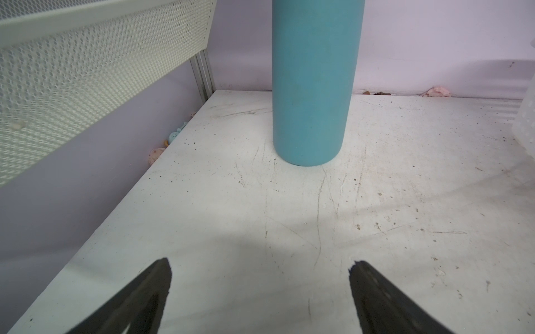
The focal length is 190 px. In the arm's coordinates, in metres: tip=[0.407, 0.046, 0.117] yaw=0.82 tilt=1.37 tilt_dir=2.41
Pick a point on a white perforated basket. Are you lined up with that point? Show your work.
White perforated basket: at (84, 52)
Where the gripper would land if lowered vertically: (272, 325)
Gap right in the picture ≈ -0.089 m
Gap up in the picture ≈ 0.072 m
Picture right, in the arm's axes = (cos(yaw), sin(yaw)) = (cos(0.82), sin(0.82)) = (0.682, 0.731)
Picture up, in the arm's axes = (-sin(yaw), cos(yaw)) = (-0.731, 0.682)
Move = gap right · picture right + gap up · picture up = -0.089 · (0.682, 0.731) + 0.072 · (-0.731, 0.682) = (-0.113, -0.016) m
New position = tip + move = (0.407, 0.046) + (-0.113, -0.016) = (0.294, 0.030) m
Distance to move = √((-0.113)² + (-0.016)²) = 0.114 m
Lined up (within 0.02 m)? 0.114 ≥ 0.02, so no
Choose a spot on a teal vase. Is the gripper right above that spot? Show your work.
Teal vase: at (316, 27)
Where the gripper would land if lowered vertically: (272, 325)
Gap right in the picture ≈ 0.052 m
Gap up in the picture ≈ 0.145 m
Picture right, in the arm's axes = (cos(yaw), sin(yaw)) = (cos(0.82), sin(0.82)) = (0.682, 0.731)
Picture up, in the arm's axes = (-sin(yaw), cos(yaw)) = (-0.731, 0.682)
Move = gap right · picture right + gap up · picture up = 0.052 · (0.682, 0.731) + 0.145 · (-0.731, 0.682) = (-0.071, 0.137) m
New position = tip + move = (0.407, 0.046) + (-0.071, 0.137) = (0.336, 0.183) m
Distance to move = √((-0.071)² + 0.137²) = 0.154 m
Lined up (within 0.02 m)? 0.154 ≥ 0.02, so no
